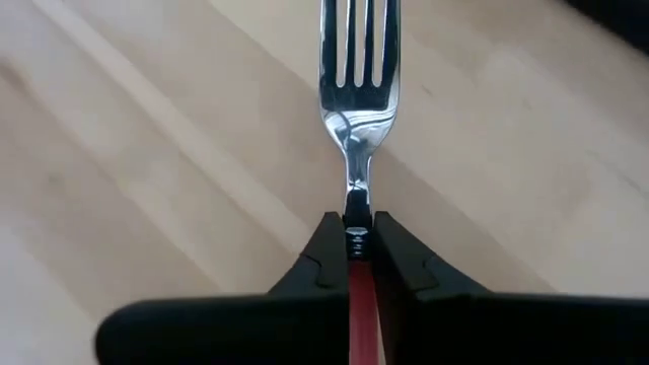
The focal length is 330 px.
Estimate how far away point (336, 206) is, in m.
0.143
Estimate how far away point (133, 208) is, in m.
0.150
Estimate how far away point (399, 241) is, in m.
0.084
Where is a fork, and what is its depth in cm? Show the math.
Pixel: (357, 105)
Edges: (326, 128), (389, 129)
Size in the image = √((389 - 326)² + (129 - 128)²) = 63 px
Actual size ≈ 2.1 cm
Depth = focal length × actual size / size in the image = 330 × 2.1 / 63 = 11.0 cm
